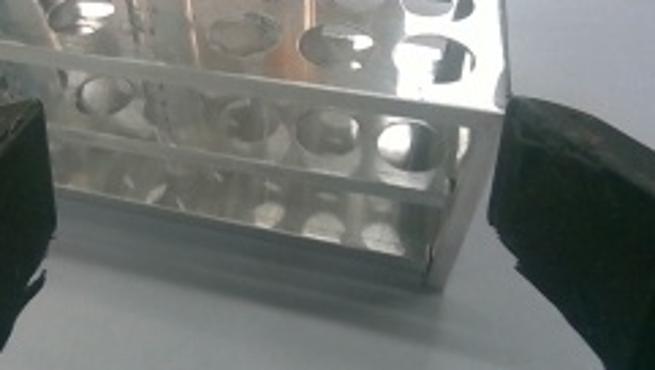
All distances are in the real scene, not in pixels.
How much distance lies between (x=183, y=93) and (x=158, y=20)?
0.020 m

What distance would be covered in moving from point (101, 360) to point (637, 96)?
0.724 ft

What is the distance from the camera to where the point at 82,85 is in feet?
0.508

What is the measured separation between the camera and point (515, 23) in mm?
278

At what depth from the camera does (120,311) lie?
6.91 inches

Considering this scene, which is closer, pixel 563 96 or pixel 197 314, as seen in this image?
pixel 197 314

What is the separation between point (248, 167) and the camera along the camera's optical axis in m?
0.160

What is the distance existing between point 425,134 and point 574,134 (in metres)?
0.072

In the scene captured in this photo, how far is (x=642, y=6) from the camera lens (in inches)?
11.43

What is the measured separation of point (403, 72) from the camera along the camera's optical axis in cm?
14.1

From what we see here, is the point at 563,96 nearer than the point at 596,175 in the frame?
No

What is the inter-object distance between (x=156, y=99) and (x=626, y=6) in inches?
9.30

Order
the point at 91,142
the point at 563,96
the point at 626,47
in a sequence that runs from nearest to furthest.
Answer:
1. the point at 91,142
2. the point at 563,96
3. the point at 626,47

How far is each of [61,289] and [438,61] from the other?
0.131 metres

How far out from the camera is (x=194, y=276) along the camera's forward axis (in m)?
0.185

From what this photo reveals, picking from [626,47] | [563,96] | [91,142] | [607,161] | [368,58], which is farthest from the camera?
[626,47]

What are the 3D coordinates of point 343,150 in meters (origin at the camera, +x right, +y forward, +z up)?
(0.004, 0.158, 0.009)

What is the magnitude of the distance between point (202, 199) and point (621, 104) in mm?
168

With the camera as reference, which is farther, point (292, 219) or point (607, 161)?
point (292, 219)

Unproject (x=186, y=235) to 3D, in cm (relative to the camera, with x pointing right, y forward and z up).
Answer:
(-4.7, 19.4, -1.7)

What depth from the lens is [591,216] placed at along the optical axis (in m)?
0.086

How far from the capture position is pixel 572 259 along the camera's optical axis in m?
0.090

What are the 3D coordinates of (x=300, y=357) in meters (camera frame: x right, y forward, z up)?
(-0.008, 0.171, -0.048)
